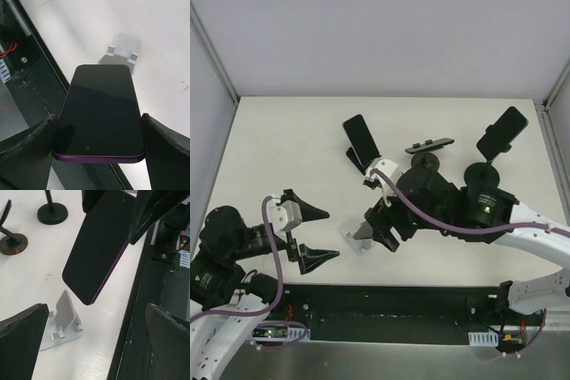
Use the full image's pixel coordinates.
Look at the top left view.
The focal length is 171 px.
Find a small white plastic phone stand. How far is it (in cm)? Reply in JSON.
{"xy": [120, 49], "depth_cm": 41.3}
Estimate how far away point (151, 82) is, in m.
0.409
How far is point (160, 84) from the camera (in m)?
0.407
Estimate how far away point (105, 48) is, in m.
0.418
